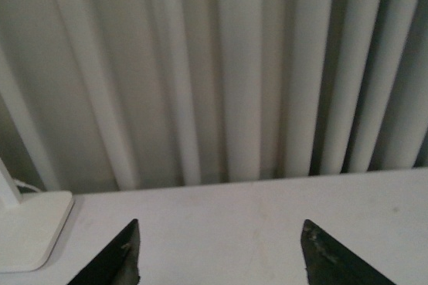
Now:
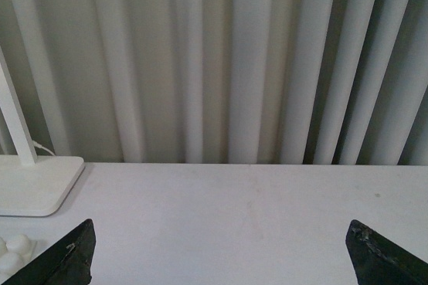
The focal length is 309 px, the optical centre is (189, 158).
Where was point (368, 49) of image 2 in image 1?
[374, 47]
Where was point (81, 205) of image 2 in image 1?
[73, 252]
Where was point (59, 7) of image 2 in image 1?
[23, 32]
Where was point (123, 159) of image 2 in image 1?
[116, 184]
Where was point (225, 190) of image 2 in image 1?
[227, 217]
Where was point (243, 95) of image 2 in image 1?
[239, 109]
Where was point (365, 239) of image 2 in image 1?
on the gripper
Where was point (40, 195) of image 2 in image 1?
[27, 245]
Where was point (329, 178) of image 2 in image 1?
[340, 192]
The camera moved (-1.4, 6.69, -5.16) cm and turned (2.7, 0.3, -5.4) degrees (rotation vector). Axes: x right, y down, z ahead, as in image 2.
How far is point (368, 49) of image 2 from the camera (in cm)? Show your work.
Same point in image 1: (374, 47)
Lens distortion: small
Corrected for the turn = (374, 47) rotated by (-2.7, -0.3, 5.4) degrees = (378, 81)
Shift in y = 81 − 49 = 32 px
Pixels from centre = 81 − 158 = -77 px
Depth = (focal length × move down − pixels from centre × move ahead) / shift = (309 × 6.69 − (-77) × (-5.16)) / 32 = (2067.21 − 397.32) / 32 = 1669.89 / 32 = 52.2 cm
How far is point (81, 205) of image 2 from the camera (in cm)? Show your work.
Same point in image 1: (73, 252)
Lens distortion: small
Corrected for the turn = (73, 252) rotated by (-2.7, -0.3, 5.4) degrees = (60, 257)
Shift in y = 257 − 205 = 52 px
Pixels from centre = 257 − 158 = 99 px
Depth = (focal length × move down − pixels from centre × move ahead) / shift = (309 × 6.69 − 99 × (-5.16)) / 52 = (2067.21 − (-510.84)) / 52 = 2578.05 / 52 = 49.6 cm
